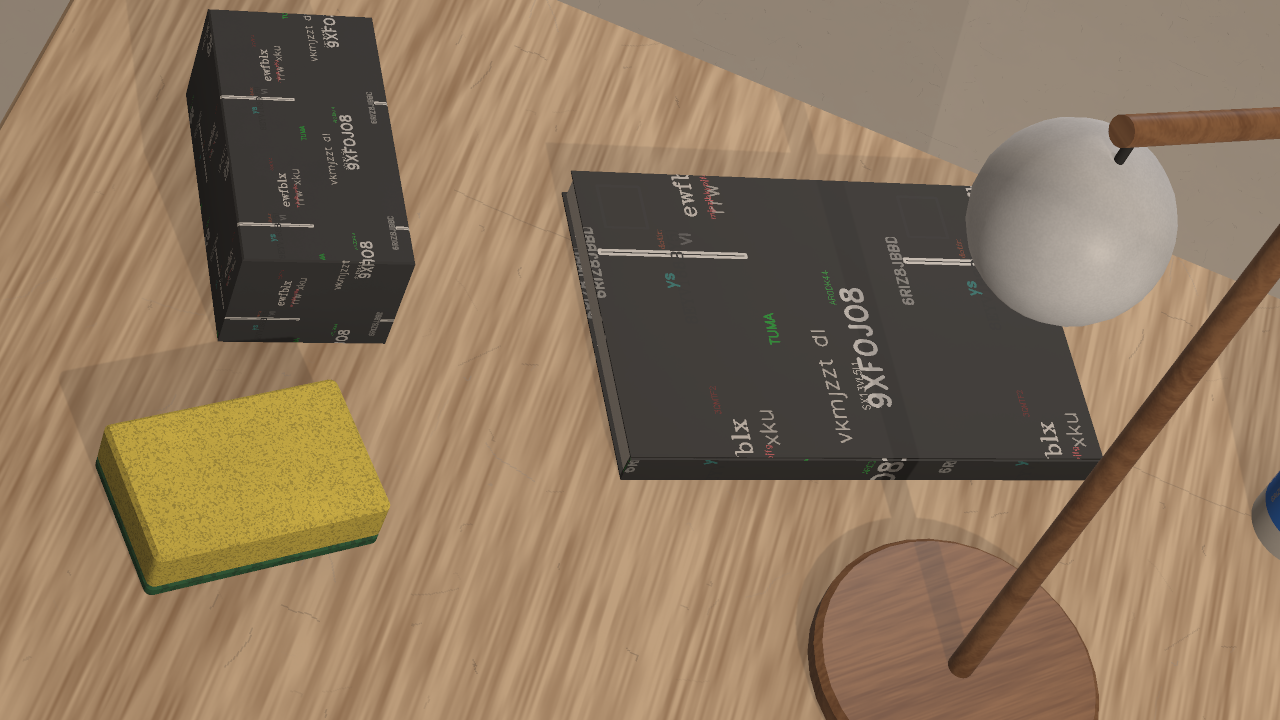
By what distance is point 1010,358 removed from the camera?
1376 millimetres

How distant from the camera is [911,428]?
4.377 ft

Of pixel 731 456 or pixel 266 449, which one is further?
pixel 731 456

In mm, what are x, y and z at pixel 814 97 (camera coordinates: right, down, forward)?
(164, -247, 2753)

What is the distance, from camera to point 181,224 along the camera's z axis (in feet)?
4.273

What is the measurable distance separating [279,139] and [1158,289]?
0.459 m

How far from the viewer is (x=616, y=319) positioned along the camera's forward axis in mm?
1321

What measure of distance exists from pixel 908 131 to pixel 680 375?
148.6 cm

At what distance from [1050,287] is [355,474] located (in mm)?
403

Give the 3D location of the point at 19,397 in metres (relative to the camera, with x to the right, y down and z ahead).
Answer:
(-0.261, 0.016, 1.226)

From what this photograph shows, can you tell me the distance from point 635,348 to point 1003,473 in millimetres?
183

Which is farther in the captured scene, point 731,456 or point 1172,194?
point 731,456

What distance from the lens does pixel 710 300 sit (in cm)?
134.3

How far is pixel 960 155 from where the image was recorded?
2.765 m

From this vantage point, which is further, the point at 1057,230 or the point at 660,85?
the point at 660,85

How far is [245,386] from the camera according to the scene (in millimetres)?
1263

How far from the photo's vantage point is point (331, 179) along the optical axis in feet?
4.142
